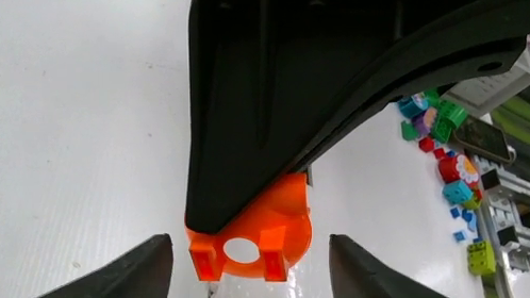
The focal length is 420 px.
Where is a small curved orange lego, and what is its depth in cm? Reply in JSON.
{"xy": [276, 222], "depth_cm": 13.8}
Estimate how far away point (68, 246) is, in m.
0.332
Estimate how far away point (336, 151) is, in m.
0.559
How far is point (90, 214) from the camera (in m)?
0.353
